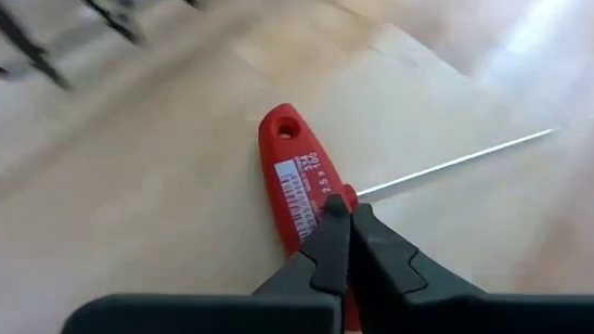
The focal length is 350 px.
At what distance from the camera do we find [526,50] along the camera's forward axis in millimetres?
117

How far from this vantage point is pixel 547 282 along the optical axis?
0.093m

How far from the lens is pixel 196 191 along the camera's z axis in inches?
3.76

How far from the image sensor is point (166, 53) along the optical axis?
10.8cm

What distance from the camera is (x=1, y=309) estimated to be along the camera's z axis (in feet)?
0.280

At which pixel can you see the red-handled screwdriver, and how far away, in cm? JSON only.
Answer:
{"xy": [300, 176], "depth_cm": 9.7}

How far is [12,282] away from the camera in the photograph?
8.6 cm

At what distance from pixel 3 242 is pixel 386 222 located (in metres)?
0.095

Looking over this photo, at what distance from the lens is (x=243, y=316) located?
3.6cm

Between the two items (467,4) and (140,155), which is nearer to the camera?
(140,155)

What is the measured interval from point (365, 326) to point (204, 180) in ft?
0.182

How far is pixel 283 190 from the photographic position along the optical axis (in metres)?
0.095

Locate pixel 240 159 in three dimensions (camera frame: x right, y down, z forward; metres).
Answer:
(-0.016, -0.002, 0.100)

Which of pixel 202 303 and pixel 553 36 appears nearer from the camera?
pixel 202 303

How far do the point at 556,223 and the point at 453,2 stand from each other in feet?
0.268

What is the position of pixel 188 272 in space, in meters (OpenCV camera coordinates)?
(-0.028, 0.027, 0.091)

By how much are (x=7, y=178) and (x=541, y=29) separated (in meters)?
0.174
